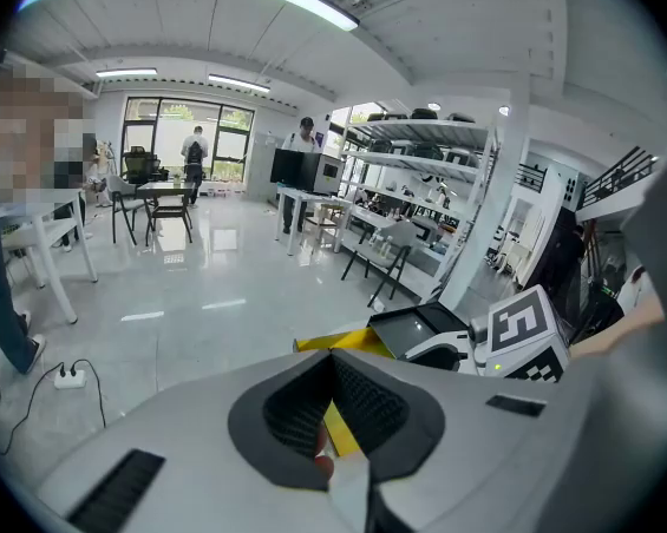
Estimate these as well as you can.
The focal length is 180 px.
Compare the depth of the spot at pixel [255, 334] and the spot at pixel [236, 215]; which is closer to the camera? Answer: That's the spot at pixel [255, 334].
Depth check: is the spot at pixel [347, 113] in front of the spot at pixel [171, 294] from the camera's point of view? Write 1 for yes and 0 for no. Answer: 0
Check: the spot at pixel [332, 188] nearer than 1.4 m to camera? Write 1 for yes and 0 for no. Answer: 0
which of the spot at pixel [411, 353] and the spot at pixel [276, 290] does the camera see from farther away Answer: The farther one is the spot at pixel [276, 290].
